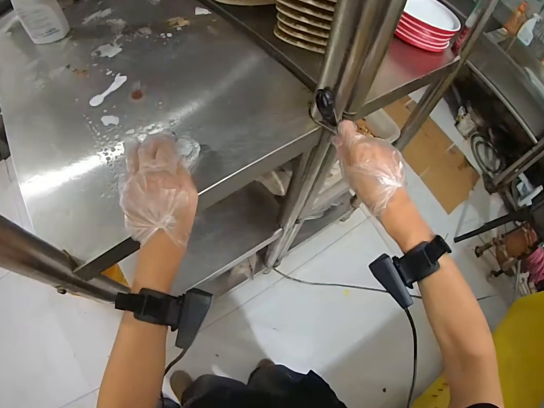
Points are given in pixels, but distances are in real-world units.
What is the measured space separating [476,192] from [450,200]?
240 mm

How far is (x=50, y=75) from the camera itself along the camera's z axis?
47.0 cm

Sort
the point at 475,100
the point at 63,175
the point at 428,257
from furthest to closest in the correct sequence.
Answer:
the point at 475,100 > the point at 63,175 > the point at 428,257

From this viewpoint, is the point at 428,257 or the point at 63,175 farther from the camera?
the point at 63,175

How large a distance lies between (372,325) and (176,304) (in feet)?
4.347

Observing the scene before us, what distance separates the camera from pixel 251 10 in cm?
55.9

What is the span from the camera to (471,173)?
1.789 meters

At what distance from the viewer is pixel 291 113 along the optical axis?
0.455 metres

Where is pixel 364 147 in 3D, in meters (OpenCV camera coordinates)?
(0.117, -0.072, 0.385)

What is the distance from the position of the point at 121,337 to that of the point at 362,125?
2.940 ft

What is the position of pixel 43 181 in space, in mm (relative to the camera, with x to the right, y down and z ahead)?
(-329, -43, 382)

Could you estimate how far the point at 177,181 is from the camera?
0.355m

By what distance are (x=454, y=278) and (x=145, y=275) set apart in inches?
13.63

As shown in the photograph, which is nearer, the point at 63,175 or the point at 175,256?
the point at 175,256

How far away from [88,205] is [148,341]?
0.674 ft

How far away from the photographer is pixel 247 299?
4.257 feet

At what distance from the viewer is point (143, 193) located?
1.086 ft

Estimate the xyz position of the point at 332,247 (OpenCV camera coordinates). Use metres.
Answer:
(0.292, 0.200, 1.503)

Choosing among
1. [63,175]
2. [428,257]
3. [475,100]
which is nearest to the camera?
[428,257]

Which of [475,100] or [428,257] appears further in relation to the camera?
[475,100]

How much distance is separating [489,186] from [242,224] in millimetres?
1820

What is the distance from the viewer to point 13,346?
1.083 meters

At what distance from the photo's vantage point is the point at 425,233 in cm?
34.4
